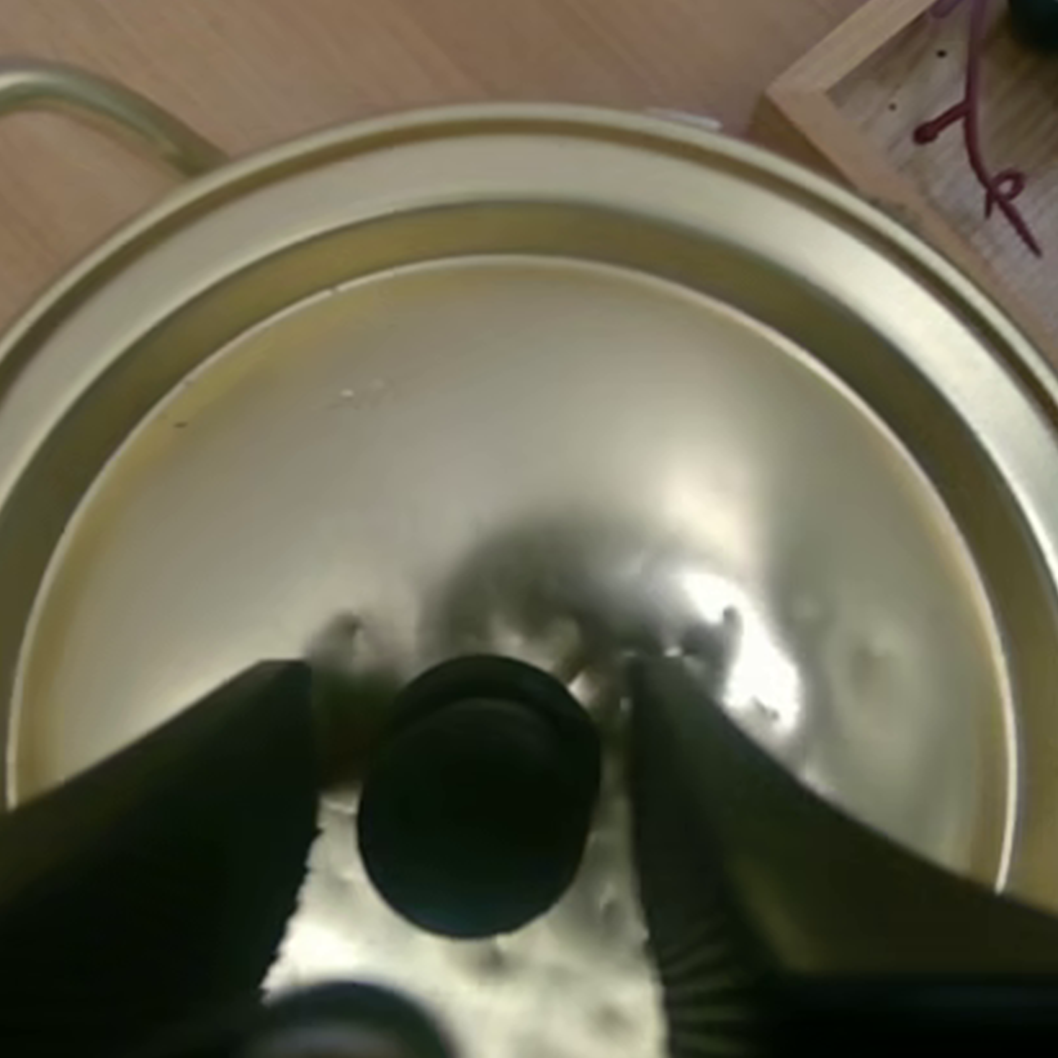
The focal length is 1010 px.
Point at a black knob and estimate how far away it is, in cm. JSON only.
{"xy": [477, 794], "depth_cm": 10.3}
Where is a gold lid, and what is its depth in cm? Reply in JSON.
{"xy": [510, 426], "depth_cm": 13.6}
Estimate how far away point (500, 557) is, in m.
0.133
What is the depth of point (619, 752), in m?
0.125
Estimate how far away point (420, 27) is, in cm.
21.2
